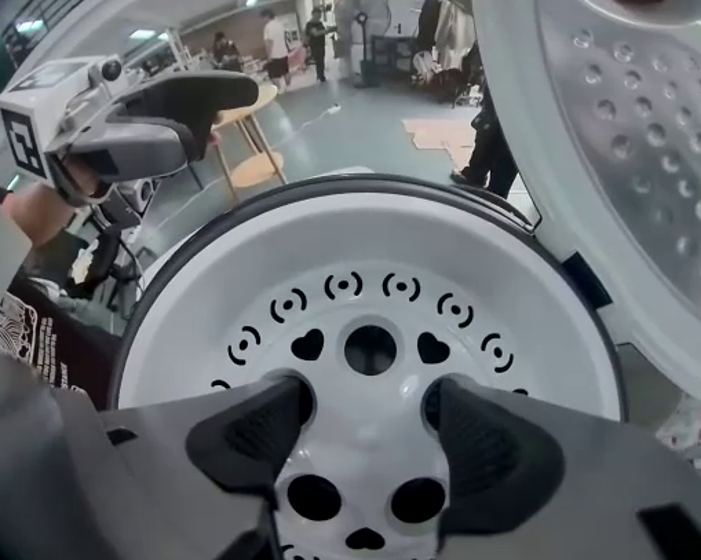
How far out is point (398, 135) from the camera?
254.3 centimetres

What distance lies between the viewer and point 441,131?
253.6 cm

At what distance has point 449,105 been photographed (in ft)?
9.98

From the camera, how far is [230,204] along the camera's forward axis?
2430 millimetres

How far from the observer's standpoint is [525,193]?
73.80 inches

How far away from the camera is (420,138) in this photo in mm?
2463

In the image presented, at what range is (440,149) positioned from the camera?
7.552ft
